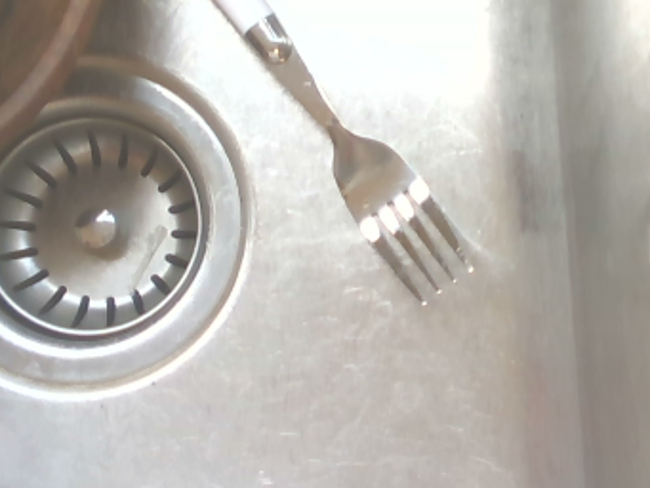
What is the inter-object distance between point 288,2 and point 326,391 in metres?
0.135

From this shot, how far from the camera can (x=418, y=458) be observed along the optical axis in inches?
15.54

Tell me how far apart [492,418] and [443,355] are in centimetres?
2.7

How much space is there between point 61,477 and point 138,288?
0.068 m

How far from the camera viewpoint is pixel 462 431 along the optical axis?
0.394m

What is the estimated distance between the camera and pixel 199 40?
0.402m

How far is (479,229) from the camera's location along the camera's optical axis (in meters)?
0.395

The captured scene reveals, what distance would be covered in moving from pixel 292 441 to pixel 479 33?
0.506 feet

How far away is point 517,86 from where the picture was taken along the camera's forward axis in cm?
39.1

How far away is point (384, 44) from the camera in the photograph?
0.398 metres

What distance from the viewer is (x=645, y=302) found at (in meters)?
0.307

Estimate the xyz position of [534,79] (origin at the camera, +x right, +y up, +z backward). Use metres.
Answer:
(0.071, 0.056, -0.387)

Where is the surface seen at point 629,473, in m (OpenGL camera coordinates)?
(0.088, -0.066, -0.331)

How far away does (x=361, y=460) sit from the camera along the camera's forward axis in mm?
396

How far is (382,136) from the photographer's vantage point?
0.398 meters

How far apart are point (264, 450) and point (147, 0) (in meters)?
0.160

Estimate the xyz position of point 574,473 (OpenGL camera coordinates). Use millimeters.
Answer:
(83, -77, -386)

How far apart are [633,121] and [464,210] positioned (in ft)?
0.329
